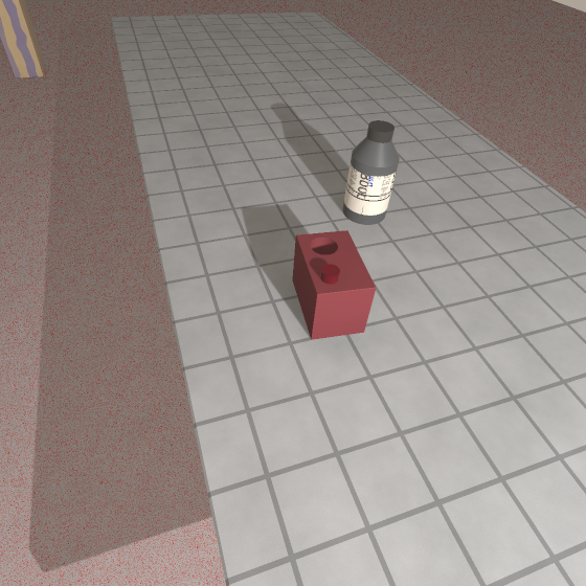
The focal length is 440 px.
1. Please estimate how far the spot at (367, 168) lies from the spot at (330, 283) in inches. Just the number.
7.5
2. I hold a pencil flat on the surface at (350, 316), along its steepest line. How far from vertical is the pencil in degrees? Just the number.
0
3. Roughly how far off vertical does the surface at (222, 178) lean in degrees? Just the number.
90
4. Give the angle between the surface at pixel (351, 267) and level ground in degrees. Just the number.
0
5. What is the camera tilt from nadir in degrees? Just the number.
45
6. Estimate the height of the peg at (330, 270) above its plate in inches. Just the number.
0.4
